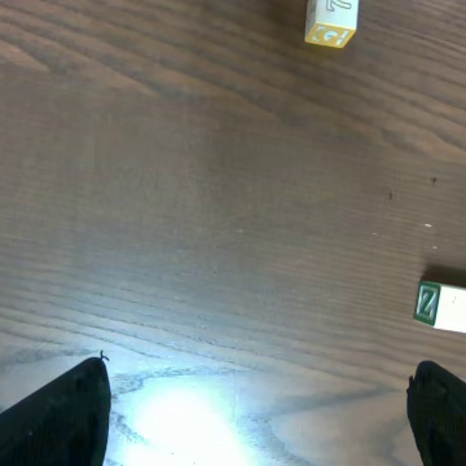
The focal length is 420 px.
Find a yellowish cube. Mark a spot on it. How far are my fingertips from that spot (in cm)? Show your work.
Where the fingertips would meet: pixel (256, 382), depth ~ 9.5 cm
Yellowish cube: pixel (328, 18), depth ~ 28.1 cm
Ahead = object depth - fingertip depth = 28.1 - 9.5 = 18.6 cm
Right of the fingertips ~ 4.6 cm
Down from the fingertips ~ -17.8 cm
Straight-line distance = sqrt(ahead**2 + right**2 + down**2) = sqrt(18.6**2 + 4.6**2 + (-17.8)**2) = 26.2 cm
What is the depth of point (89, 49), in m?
0.287
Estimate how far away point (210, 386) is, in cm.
29.8
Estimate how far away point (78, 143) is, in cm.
28.5
